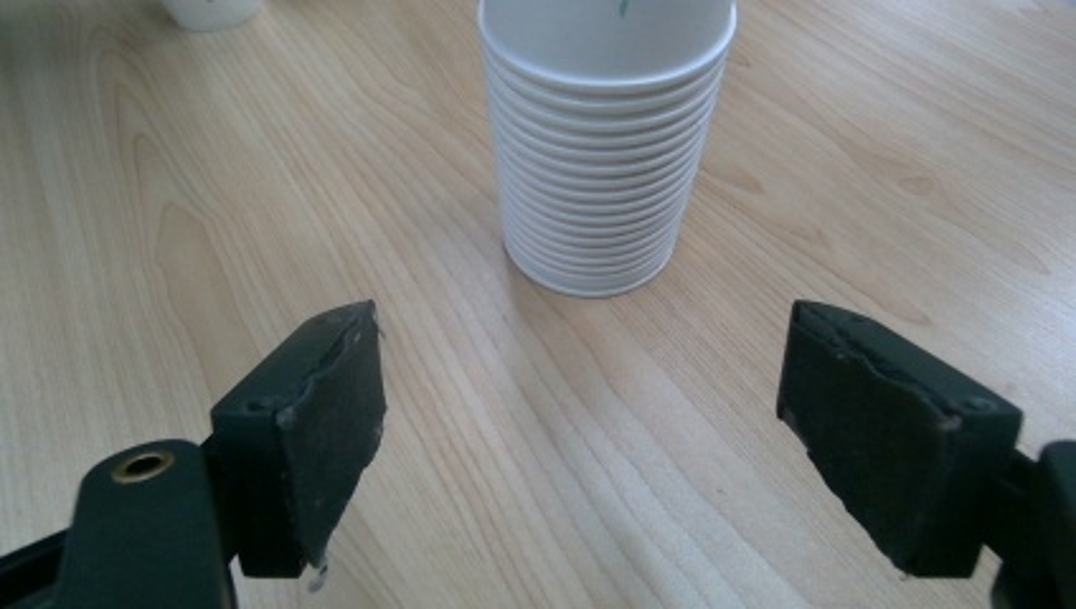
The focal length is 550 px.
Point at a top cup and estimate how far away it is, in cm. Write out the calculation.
Location: (584, 44)
Endpoints: (488, 44), (724, 44)
Apparent size = 724 − 488 = 236 px
Real size ≈ 6.1 cm
Distance from the camera = focal length × real size / apparent size = 550 × 6.1 / 236 = 14.2 cm
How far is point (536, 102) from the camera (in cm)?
14.6
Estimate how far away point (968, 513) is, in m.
0.065
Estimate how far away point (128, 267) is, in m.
0.230
